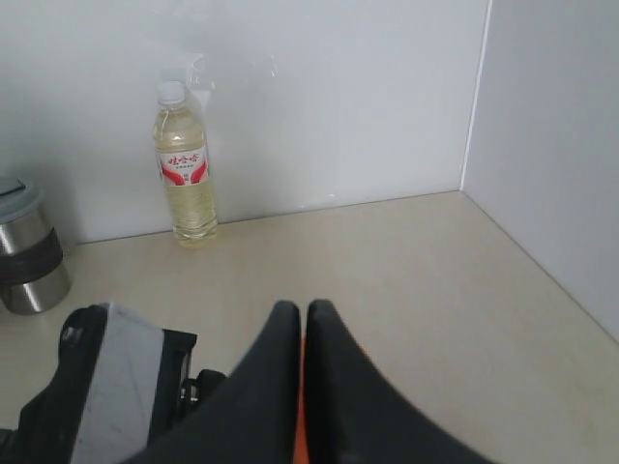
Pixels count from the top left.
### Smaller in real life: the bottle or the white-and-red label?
The white-and-red label.

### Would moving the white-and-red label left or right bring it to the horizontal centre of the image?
Right.

